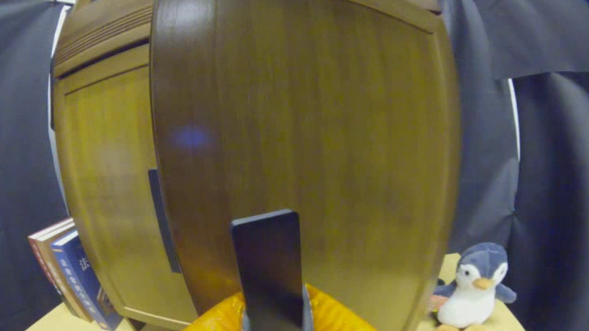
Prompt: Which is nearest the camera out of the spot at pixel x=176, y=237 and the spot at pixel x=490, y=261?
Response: the spot at pixel x=176, y=237

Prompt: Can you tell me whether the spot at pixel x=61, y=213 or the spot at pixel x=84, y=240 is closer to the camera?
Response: the spot at pixel x=84, y=240

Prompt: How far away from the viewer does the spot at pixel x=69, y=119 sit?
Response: 26 centimeters

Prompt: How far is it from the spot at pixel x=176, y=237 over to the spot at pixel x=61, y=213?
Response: 85 centimeters

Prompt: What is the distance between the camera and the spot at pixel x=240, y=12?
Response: 12 centimeters

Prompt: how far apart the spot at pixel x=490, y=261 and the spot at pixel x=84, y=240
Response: 68 centimeters

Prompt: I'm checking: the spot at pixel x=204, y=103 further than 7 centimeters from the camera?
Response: yep

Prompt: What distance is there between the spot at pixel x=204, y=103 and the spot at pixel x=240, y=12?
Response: 7 centimeters

